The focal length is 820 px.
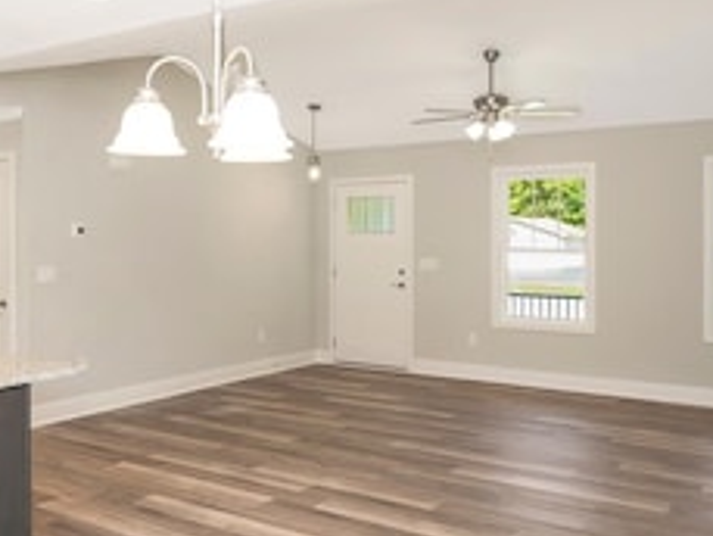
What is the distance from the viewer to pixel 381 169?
29.3 ft

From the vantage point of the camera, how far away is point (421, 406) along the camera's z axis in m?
7.11

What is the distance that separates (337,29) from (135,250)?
99.8 inches

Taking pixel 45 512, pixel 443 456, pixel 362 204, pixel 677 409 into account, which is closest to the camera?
pixel 45 512

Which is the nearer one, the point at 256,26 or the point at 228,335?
the point at 256,26

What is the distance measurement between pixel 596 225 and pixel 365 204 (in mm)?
2428

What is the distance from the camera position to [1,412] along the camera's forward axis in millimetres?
3060

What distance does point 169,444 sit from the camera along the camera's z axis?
18.3 ft

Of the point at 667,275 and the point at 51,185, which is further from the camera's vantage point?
the point at 667,275

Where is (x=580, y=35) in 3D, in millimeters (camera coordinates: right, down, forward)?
(1449, -1550, 5785)

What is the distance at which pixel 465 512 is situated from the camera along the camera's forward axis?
4425 millimetres

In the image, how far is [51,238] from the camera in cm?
596

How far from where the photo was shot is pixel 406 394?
25.0 feet

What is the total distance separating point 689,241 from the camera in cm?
752

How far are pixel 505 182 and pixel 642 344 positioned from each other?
6.41 ft

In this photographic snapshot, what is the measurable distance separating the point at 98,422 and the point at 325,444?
1808 millimetres

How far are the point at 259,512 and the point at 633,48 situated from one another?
4124 mm

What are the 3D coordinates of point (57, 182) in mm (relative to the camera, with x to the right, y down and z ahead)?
(-2310, -650, 6013)

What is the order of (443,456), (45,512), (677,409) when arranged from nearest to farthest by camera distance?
1. (45,512)
2. (443,456)
3. (677,409)

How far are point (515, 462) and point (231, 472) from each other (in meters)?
1.82

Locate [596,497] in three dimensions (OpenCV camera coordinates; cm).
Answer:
(129, 128, 478)

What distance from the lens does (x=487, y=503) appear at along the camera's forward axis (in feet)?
15.1
